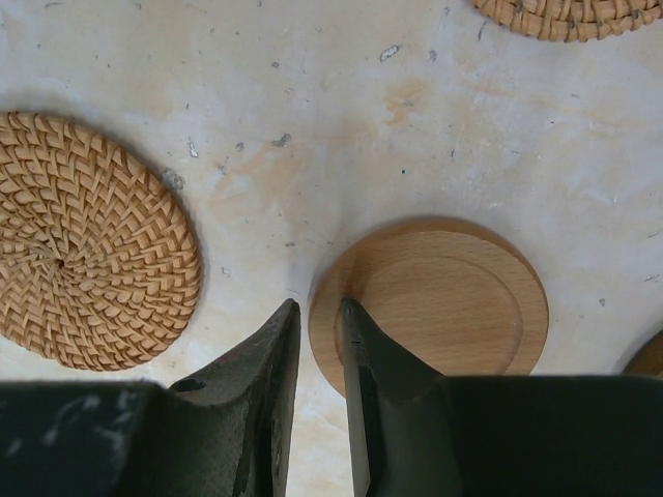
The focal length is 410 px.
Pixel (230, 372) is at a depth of 8 cm.
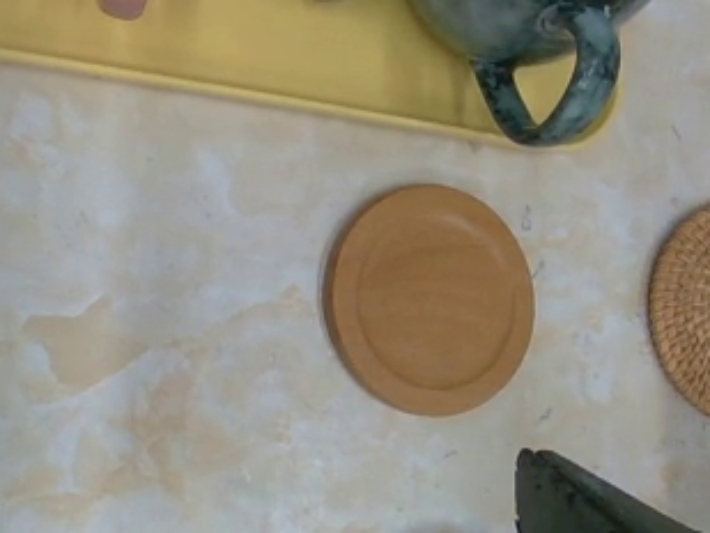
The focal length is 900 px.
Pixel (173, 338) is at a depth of 31 cm.
